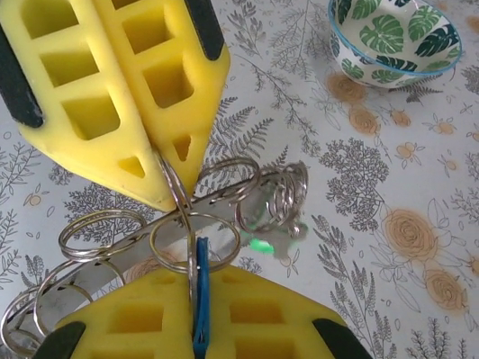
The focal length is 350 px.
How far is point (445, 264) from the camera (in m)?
0.26
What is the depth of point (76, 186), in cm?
25.5
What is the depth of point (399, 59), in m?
0.35
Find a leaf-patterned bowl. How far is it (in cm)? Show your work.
Pixel: (393, 40)
Opposite edges: (330, 35), (458, 35)
Size in the image = 458 - 330 = 128 px
Physical size ≈ 12.0 cm
Distance = focal length × physical size / size in the image = 350 × 12.0 / 128 = 32.8 cm
